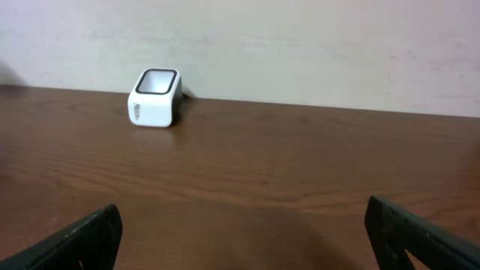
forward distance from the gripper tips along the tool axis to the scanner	37.3 centimetres
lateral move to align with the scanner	left: 15.7 centimetres
